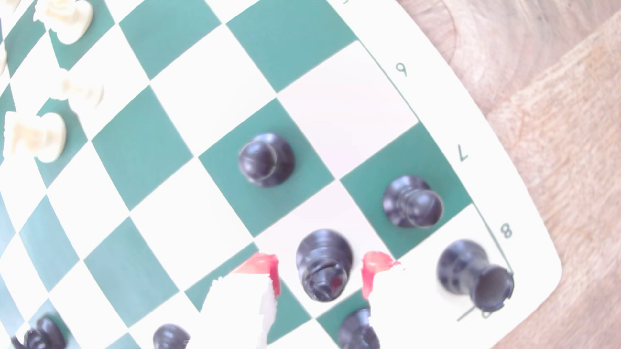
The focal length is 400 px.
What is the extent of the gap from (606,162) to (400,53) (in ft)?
0.379

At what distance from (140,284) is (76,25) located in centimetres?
12.1

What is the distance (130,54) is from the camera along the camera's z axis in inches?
5.53

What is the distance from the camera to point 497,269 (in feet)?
0.366

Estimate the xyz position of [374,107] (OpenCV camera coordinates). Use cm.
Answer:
(1.7, -2.8, 14.3)

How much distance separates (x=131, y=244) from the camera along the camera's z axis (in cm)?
14.4

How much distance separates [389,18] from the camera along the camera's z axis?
14.2 centimetres

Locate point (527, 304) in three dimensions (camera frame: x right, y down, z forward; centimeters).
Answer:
(8.8, 5.4, 14.7)

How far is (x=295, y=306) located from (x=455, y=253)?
63 millimetres

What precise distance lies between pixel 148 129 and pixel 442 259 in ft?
0.408

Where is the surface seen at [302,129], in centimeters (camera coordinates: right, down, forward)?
(-0.8, -1.9, 14.3)

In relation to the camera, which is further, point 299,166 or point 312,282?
point 299,166

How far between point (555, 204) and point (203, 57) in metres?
0.158

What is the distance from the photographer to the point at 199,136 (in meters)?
0.143

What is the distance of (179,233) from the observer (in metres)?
0.144

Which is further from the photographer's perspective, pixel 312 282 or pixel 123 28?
pixel 123 28

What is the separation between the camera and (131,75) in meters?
0.141

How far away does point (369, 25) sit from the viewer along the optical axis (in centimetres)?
14.2

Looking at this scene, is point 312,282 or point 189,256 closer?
point 312,282

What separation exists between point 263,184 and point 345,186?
29mm

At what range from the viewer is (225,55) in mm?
141
